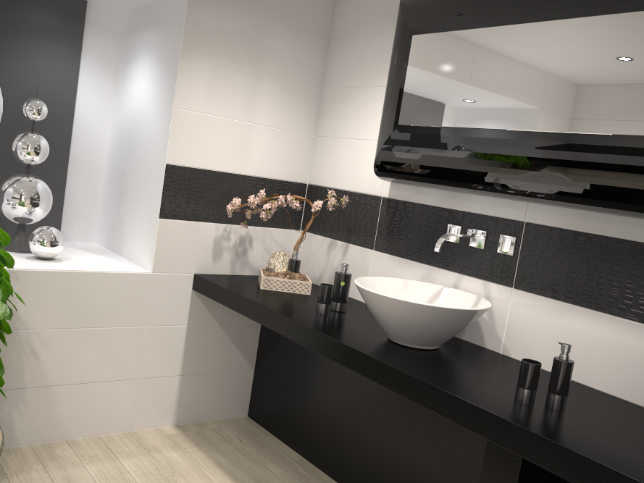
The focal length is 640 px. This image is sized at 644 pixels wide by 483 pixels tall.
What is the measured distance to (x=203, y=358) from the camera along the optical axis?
355 cm

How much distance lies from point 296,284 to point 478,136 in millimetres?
1263

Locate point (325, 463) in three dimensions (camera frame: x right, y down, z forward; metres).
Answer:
(0.02, 1.11, 3.22)

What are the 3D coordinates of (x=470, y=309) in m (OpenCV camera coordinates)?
(0.55, 0.25, 2.38)

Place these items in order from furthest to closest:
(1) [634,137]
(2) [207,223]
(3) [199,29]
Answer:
1. (2) [207,223]
2. (3) [199,29]
3. (1) [634,137]

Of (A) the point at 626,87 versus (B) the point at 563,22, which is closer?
(A) the point at 626,87

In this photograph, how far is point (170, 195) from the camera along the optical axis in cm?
326

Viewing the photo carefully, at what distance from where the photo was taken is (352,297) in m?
3.41

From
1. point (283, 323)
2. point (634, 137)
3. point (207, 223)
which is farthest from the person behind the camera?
point (207, 223)

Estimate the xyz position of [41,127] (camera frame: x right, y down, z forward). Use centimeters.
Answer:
(-157, -64, 360)

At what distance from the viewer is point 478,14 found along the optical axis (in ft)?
8.34

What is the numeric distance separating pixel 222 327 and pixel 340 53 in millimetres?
1674

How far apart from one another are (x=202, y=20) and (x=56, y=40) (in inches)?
37.5

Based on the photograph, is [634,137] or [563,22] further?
[563,22]

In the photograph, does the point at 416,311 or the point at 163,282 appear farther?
the point at 163,282

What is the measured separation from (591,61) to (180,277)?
2205 mm

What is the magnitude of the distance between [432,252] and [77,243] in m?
2.13

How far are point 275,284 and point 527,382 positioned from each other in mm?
1562

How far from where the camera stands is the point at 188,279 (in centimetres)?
341

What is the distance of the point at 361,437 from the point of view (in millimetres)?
3033

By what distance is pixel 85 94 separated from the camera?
3.74 meters

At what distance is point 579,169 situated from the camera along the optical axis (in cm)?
219

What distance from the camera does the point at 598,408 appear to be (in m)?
2.12
